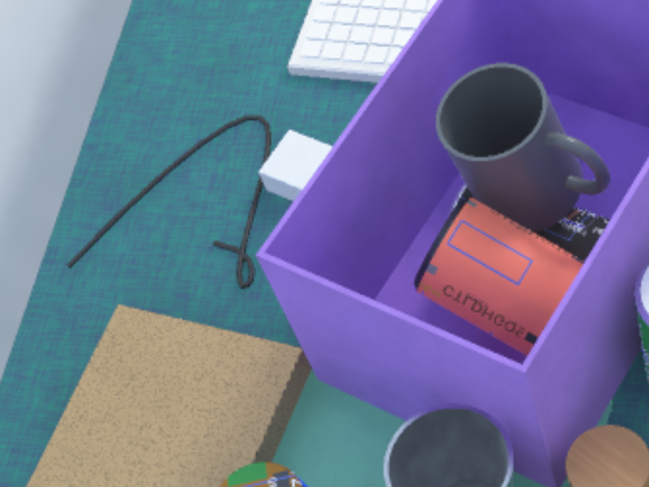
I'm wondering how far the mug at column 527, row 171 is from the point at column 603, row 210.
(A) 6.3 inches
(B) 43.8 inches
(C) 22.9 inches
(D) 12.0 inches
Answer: A
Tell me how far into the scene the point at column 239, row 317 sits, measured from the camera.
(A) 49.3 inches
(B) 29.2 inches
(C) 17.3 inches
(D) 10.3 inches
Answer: A
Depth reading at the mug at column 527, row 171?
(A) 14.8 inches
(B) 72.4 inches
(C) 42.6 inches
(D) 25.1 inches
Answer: C
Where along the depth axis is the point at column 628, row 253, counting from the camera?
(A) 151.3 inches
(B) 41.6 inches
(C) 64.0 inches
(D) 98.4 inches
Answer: B
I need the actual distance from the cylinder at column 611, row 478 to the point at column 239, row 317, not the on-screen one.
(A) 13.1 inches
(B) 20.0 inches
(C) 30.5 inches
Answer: A
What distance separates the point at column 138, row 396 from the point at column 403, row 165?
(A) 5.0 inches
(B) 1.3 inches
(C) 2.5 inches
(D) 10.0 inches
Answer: D
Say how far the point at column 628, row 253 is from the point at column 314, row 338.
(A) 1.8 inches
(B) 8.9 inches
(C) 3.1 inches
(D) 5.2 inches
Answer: B
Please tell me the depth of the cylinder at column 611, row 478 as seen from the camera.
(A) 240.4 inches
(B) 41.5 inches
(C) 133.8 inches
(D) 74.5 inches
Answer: B
